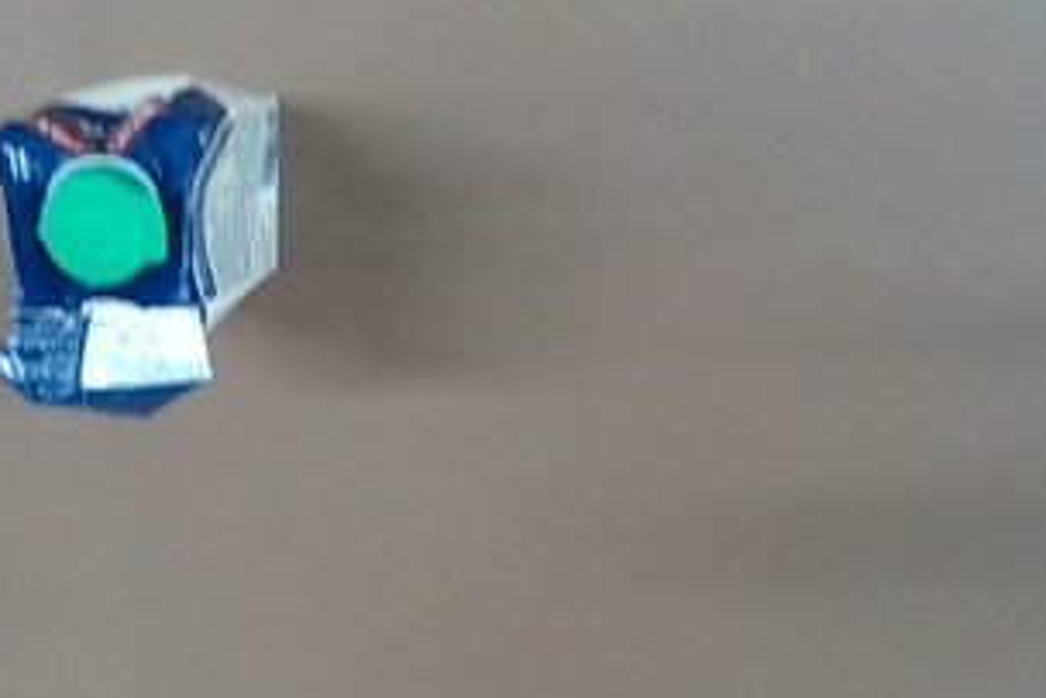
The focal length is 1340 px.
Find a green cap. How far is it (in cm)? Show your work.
Position in the image: (101, 232)
Endpoints: (103, 156), (103, 287)
Apparent span = 287 - 156 = 131 px
True span ~ 3.5 cm
Depth = focal length * true span / apparent span = 1340 * 3.5 / 131 = 35.8 cm
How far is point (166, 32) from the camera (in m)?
0.53
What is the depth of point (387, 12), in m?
0.53
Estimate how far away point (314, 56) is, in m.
0.53
